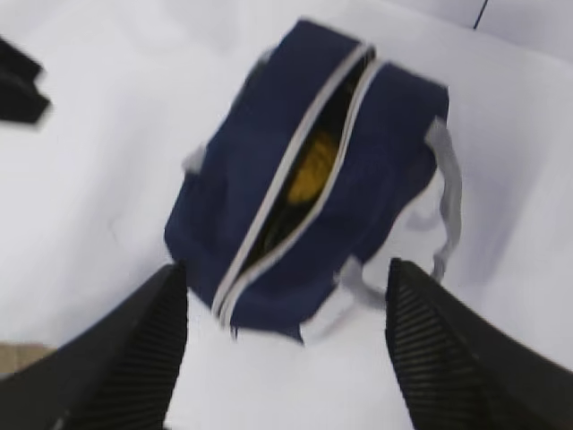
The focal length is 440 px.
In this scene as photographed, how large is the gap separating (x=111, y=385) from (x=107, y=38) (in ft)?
2.07

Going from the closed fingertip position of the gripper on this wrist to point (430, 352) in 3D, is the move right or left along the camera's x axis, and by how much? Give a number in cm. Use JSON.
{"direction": "right", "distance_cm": 3.0}

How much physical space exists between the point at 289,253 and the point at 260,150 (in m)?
0.07

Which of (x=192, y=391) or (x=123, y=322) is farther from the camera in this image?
(x=192, y=391)

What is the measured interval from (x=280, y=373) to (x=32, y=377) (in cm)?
40.8

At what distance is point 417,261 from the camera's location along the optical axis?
1.531 ft

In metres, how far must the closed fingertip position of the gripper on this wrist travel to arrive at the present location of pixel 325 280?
0.18

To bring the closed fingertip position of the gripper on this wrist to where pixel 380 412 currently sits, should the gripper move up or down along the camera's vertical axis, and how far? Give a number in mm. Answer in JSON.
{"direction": "down", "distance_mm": 180}

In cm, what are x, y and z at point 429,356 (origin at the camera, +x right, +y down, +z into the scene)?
(2.9, 3.3, 9.1)

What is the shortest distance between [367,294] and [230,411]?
0.23 meters

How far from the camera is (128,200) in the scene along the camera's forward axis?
52.9 centimetres

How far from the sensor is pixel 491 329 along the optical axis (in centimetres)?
8.5

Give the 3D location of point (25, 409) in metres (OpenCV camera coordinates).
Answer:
(-0.036, 0.029, 0.060)

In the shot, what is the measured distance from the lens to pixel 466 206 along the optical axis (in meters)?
0.48

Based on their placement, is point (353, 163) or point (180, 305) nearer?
point (180, 305)

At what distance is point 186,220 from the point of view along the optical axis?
1.018 ft

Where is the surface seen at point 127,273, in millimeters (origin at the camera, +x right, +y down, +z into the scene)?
(-183, 85, 502)

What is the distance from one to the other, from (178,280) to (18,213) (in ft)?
1.73

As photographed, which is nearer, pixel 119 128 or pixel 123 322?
pixel 123 322

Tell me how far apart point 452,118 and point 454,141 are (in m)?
0.03

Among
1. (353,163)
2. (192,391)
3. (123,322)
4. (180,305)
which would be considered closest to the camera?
(123,322)

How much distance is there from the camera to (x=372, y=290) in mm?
317

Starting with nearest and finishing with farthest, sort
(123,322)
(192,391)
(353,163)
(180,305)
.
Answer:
(123,322)
(180,305)
(353,163)
(192,391)

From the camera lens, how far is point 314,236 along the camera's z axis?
301 mm

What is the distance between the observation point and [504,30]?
52.6cm

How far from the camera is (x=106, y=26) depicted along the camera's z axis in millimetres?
616

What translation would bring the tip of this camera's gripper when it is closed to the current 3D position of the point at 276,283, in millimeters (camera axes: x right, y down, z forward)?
(-7, 32, 179)
